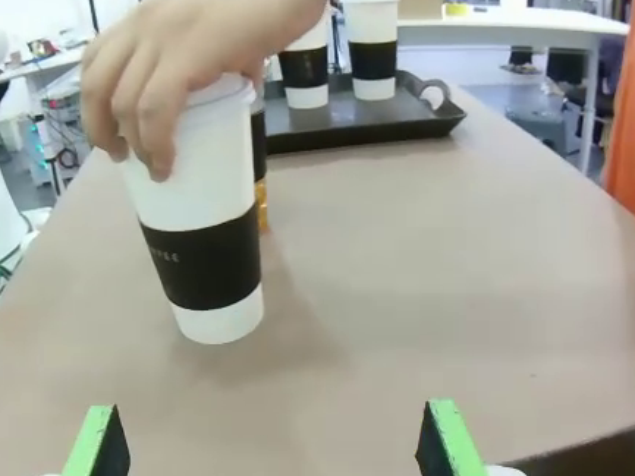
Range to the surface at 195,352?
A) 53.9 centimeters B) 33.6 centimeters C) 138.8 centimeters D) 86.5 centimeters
B) 33.6 centimeters
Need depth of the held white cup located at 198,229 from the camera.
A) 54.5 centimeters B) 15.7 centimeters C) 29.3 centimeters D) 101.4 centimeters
C) 29.3 centimeters
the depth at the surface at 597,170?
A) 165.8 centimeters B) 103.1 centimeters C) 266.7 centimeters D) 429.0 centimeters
C) 266.7 centimeters
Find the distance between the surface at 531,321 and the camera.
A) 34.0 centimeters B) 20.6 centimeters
A) 34.0 centimeters
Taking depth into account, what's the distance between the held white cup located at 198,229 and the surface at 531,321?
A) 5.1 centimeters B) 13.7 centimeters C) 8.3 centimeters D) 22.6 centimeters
D) 22.6 centimeters
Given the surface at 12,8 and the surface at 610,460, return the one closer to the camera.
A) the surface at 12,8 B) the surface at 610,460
B) the surface at 610,460
